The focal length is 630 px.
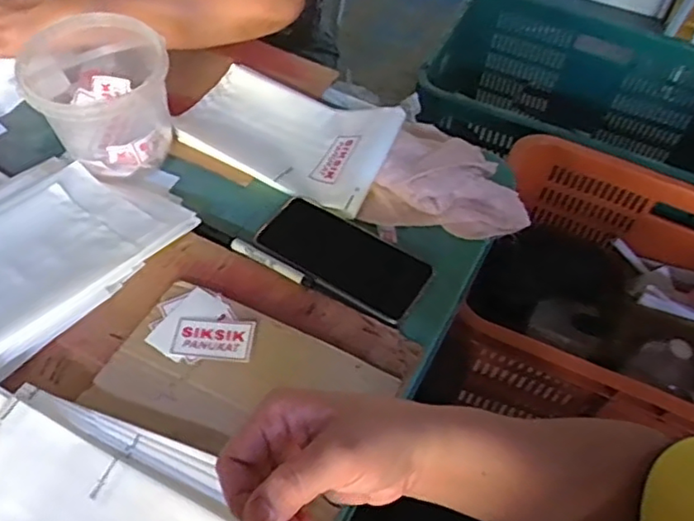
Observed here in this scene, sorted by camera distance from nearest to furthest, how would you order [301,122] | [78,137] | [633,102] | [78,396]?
[78,396], [78,137], [301,122], [633,102]

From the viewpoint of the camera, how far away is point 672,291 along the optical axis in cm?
90.9

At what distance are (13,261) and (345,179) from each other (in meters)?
0.311

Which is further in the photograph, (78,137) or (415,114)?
(415,114)

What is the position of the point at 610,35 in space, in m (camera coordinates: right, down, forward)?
(0.442, -0.377, 1.050)

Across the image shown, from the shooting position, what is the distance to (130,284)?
0.565m

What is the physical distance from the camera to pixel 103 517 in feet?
1.397

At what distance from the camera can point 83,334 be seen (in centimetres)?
52.6

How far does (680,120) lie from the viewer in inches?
46.68

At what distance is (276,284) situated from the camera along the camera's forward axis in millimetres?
567

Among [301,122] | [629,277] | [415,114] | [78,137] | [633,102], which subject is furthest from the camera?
[633,102]

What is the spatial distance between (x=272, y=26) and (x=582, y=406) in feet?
1.948

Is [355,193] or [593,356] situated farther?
[593,356]

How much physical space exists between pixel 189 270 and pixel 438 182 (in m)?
0.254

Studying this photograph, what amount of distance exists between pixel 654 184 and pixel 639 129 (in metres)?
0.434

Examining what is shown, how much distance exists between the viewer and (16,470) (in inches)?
17.11

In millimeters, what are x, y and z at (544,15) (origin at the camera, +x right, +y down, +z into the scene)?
(349, -433, 1107)

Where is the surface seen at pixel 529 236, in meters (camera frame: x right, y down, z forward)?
(0.252, -0.033, 0.866)

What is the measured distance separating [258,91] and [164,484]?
0.443 m

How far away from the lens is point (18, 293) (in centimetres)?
51.9

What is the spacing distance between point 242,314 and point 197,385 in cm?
7.3

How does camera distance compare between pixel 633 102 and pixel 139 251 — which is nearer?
pixel 139 251

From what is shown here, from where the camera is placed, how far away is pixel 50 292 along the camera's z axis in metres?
0.525
